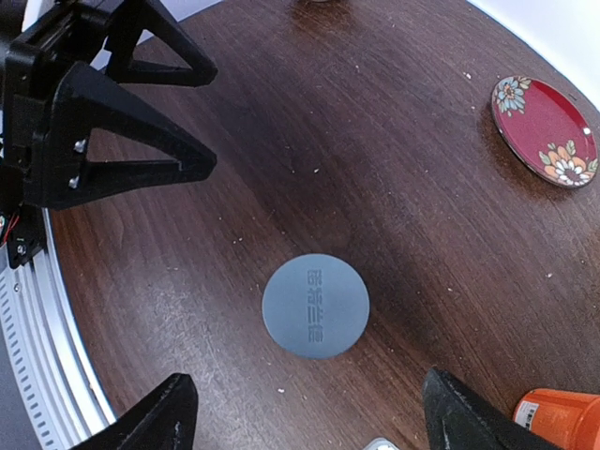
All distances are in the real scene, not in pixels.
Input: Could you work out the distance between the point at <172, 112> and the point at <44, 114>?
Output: Somewhere around 0.272m.
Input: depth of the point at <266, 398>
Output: It's roughly 0.226m from the lens.
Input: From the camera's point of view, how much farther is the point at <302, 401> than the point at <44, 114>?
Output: It's 0.137m deeper.
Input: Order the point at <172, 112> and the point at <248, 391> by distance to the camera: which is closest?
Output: The point at <248, 391> is nearer.
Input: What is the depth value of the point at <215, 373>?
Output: Somewhere near 0.235m.
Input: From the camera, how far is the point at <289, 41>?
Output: The camera is 0.368m from the point at <289, 41>.
